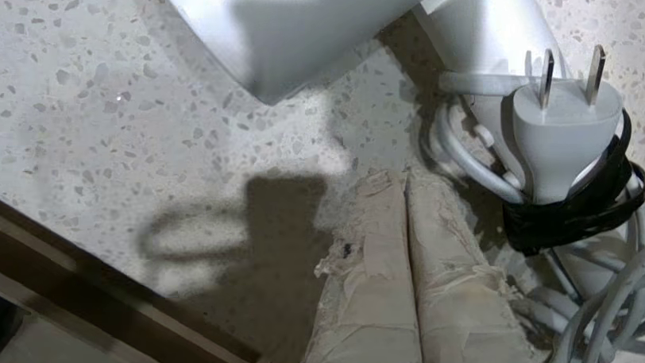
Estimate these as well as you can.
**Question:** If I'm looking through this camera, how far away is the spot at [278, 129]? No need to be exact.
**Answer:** 200 mm

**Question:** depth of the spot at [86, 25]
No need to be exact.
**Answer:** 190 mm

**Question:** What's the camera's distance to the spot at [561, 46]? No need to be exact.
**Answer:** 209 mm

